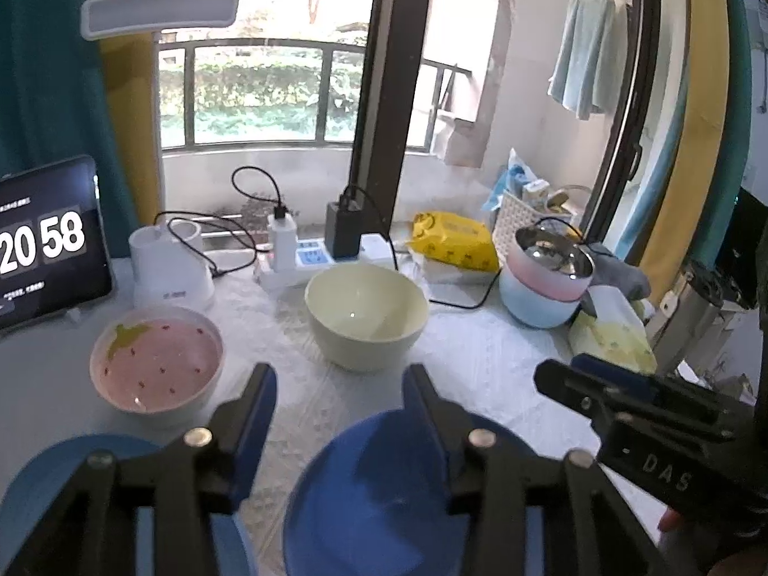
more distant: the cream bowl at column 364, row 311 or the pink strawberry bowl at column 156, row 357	The cream bowl.
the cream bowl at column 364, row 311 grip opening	11.6 centimetres.
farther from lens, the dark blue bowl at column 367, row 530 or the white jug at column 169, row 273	The white jug.
